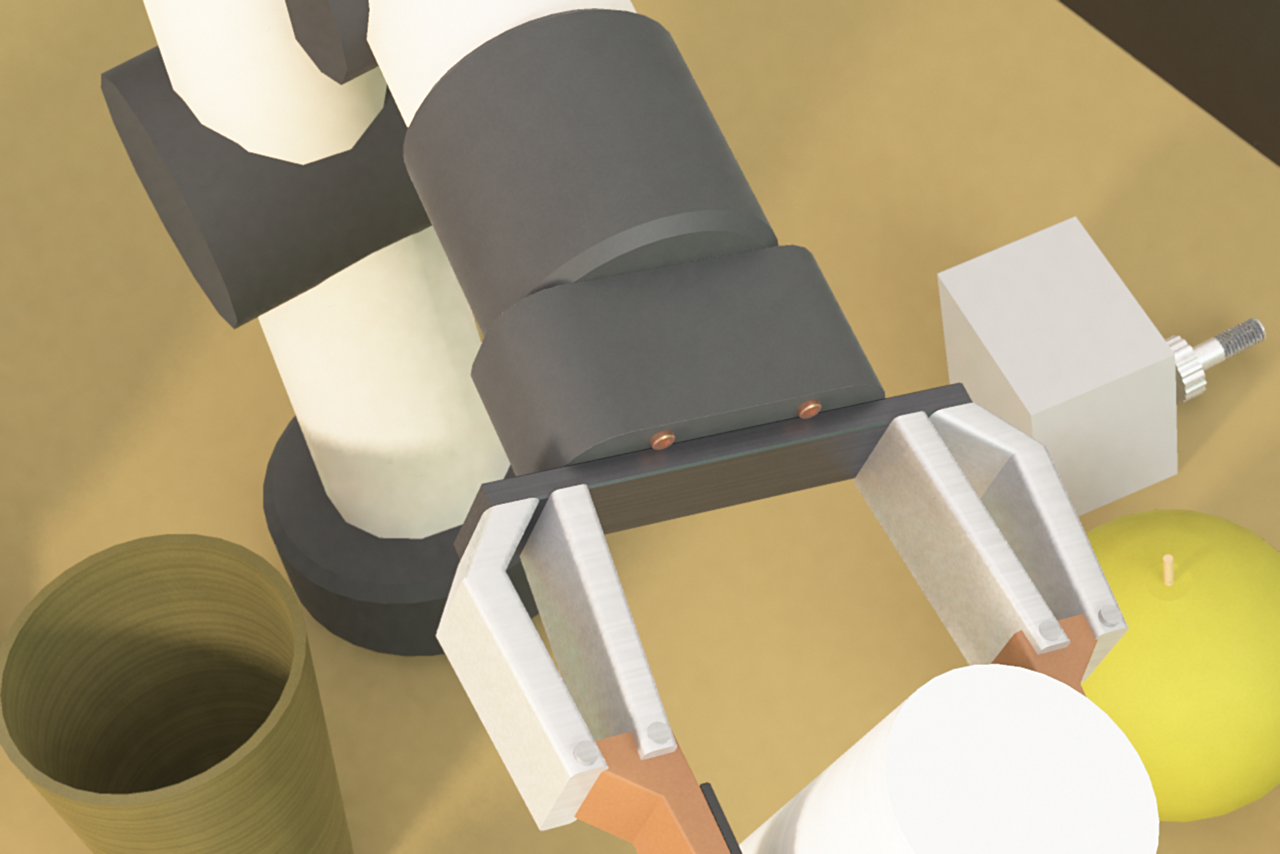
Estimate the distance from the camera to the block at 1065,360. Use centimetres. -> approx. 83.7 cm
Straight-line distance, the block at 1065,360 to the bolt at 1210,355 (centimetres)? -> approx. 6.9 cm
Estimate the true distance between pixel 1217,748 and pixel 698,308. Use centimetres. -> approx. 23.0 cm
